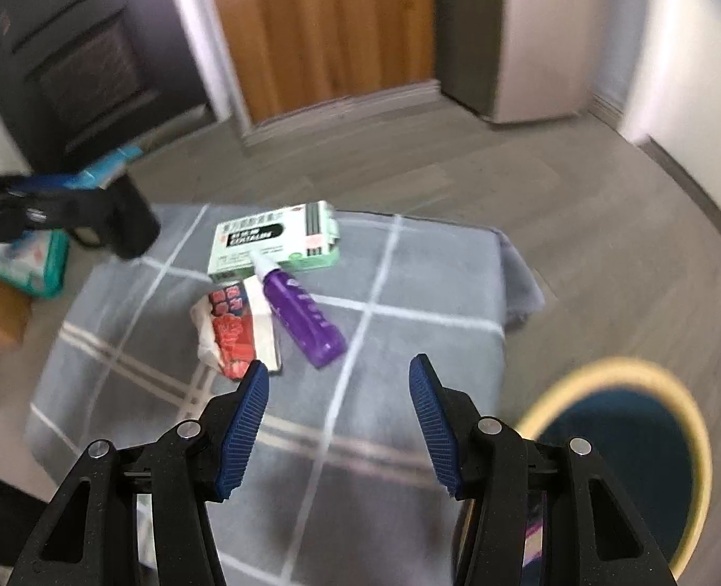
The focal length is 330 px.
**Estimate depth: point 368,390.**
Approximately 0.244 metres.

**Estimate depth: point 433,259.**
Approximately 0.302 metres.

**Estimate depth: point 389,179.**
Approximately 0.720 metres.

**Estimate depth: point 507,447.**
Approximately 0.068 metres.

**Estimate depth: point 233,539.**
Approximately 0.181 metres.

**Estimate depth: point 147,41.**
Approximately 0.715 metres.

